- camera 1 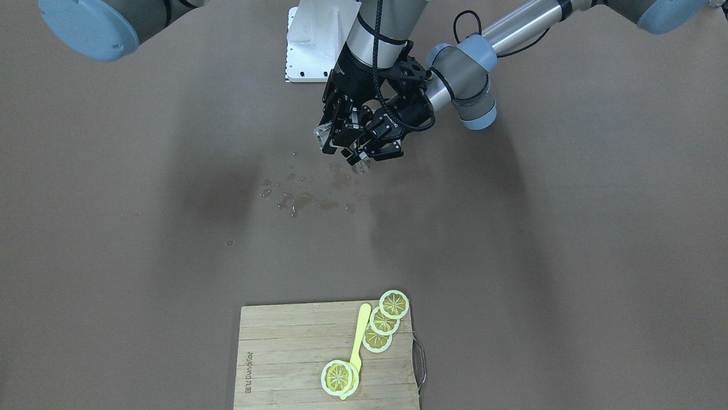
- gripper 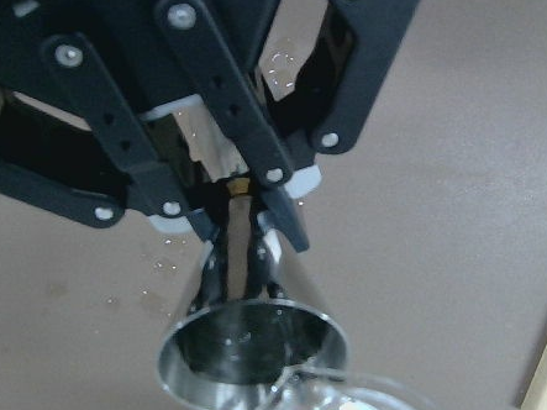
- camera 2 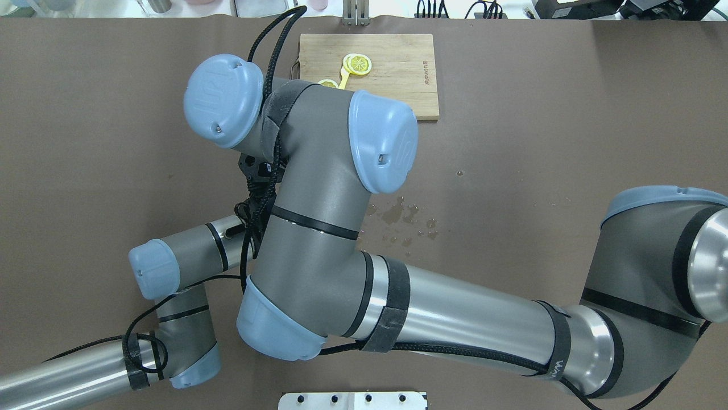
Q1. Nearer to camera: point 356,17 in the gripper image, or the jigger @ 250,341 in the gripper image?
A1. point 356,17 in the gripper image

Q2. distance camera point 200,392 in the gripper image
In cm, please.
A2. 14.9 centimetres

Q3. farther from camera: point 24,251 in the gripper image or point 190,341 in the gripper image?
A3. point 24,251 in the gripper image

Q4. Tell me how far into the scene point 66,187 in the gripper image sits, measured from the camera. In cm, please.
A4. 15.3 centimetres

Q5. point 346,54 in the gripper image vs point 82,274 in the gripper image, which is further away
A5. point 82,274 in the gripper image

